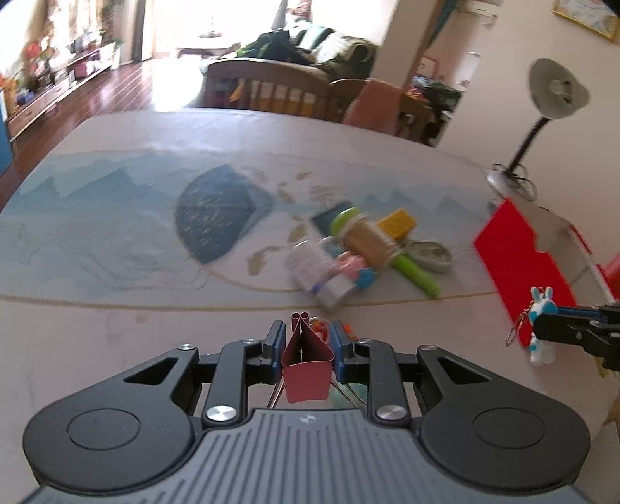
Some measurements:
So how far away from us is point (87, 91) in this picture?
228.9 centimetres
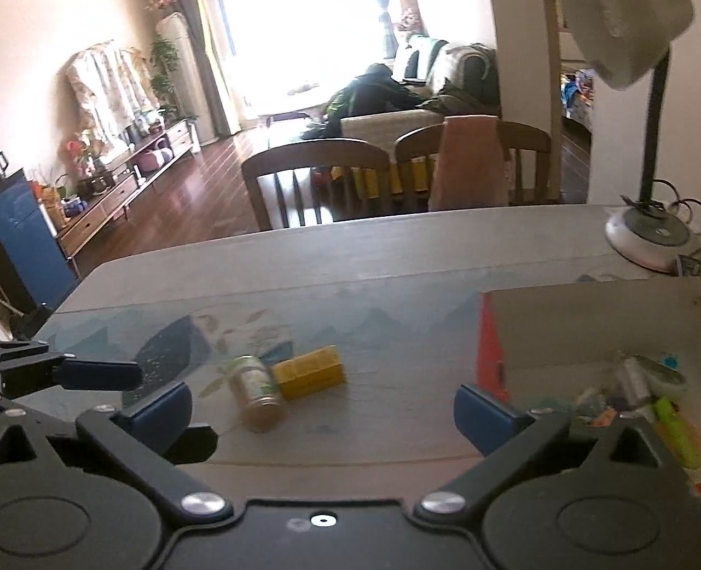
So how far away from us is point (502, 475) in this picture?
6.1 centimetres
